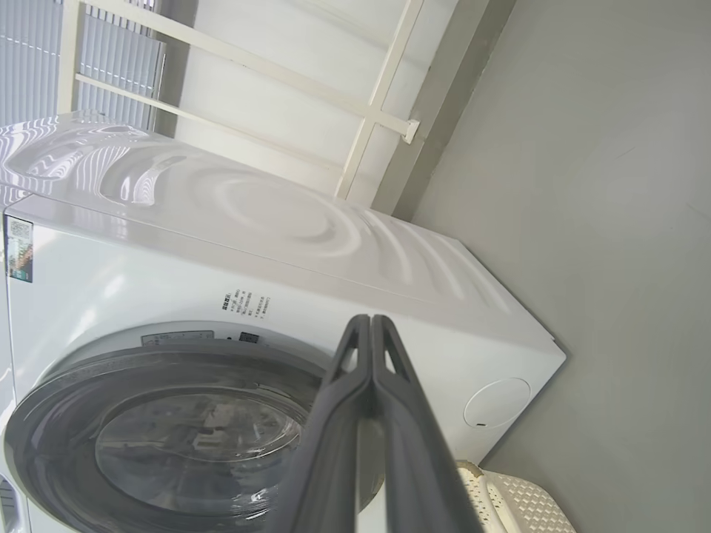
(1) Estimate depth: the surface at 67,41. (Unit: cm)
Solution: 81.6 centimeters
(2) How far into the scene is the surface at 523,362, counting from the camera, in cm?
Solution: 48.7 centimeters
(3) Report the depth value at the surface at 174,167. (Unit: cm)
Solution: 54.9 centimeters
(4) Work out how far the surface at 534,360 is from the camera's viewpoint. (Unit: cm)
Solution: 48.9 centimeters
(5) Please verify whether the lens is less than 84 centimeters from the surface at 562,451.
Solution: Yes
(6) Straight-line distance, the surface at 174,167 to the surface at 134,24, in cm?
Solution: 64.7 centimeters
